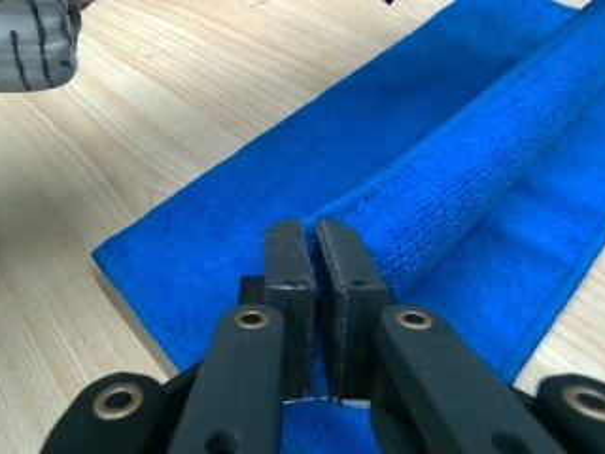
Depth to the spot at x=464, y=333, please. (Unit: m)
0.141
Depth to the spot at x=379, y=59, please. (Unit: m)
0.256
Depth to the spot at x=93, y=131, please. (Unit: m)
0.232
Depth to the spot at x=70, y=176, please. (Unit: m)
0.209
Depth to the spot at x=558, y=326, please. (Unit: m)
0.152
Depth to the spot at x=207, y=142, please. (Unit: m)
0.221
